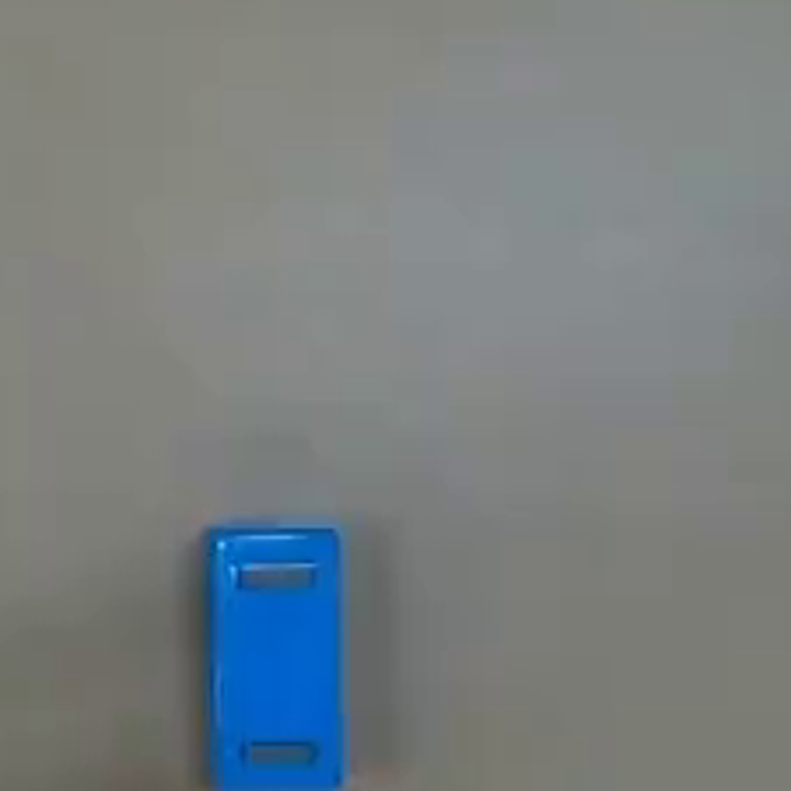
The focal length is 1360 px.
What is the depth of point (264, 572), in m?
0.540
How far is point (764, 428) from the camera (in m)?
0.564
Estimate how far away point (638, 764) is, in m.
0.579
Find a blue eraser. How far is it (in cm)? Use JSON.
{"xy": [274, 572], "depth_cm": 54.0}
